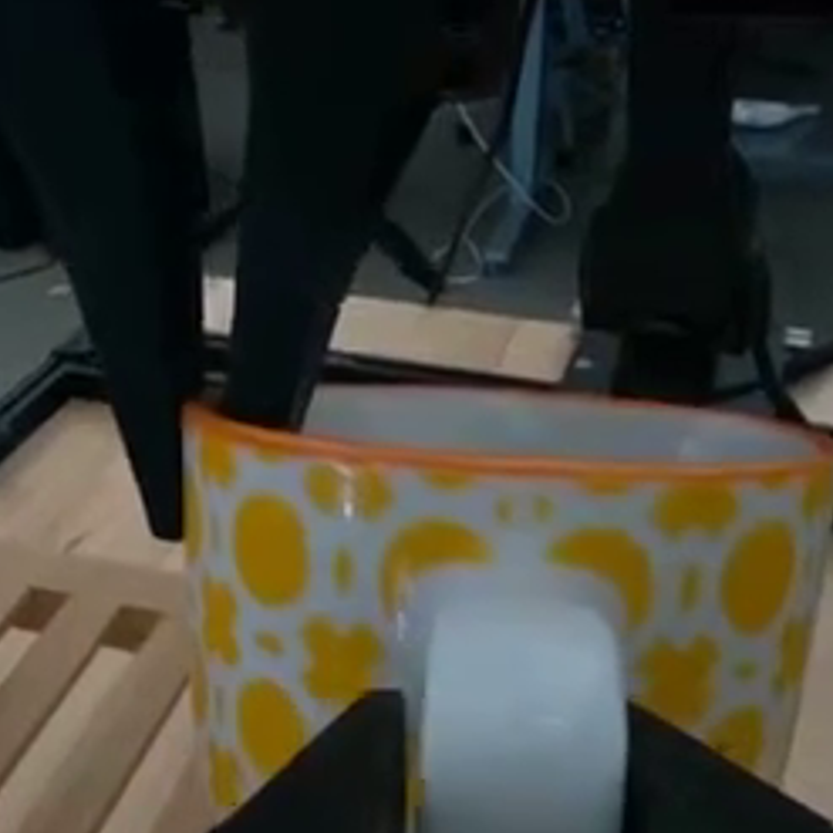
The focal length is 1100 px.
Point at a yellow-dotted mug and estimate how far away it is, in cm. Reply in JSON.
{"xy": [581, 514], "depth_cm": 10.4}
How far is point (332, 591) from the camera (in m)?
0.112
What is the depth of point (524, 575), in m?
0.106
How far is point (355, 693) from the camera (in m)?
0.114
